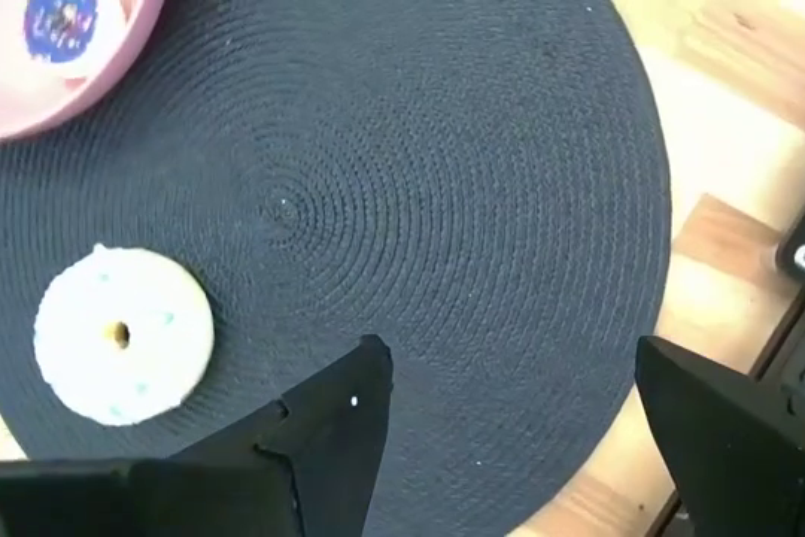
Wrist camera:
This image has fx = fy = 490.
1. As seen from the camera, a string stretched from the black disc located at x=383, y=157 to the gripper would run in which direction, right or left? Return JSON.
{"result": "right"}
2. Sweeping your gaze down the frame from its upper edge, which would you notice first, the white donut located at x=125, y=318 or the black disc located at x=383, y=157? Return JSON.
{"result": "the black disc"}
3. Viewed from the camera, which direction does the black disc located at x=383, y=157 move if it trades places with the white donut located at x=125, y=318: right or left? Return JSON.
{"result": "left"}
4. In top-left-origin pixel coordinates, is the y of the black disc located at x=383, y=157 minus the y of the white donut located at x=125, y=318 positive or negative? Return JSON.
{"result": "negative"}
